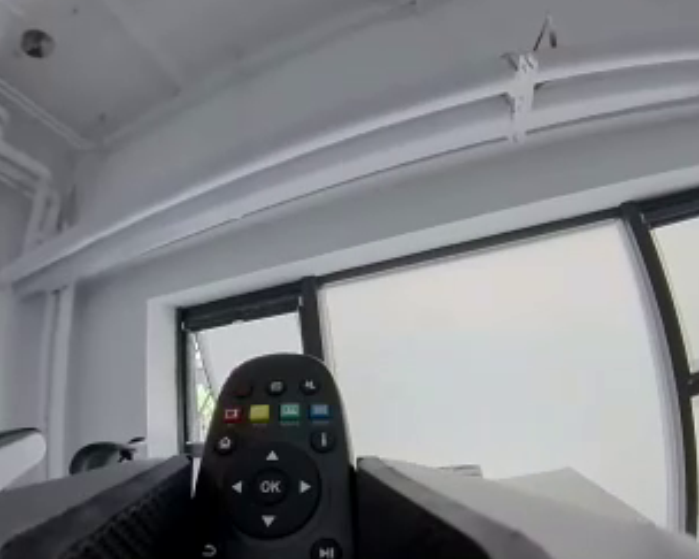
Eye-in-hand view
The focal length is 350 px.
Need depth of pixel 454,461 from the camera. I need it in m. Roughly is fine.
1.50 metres

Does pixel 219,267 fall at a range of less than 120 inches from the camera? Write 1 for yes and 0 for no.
1

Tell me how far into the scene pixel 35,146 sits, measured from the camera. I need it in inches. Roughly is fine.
71 inches

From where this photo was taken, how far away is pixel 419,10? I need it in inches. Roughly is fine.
67 inches

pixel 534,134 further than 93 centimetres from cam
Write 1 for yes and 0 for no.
1

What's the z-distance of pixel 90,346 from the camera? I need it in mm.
1803 millimetres

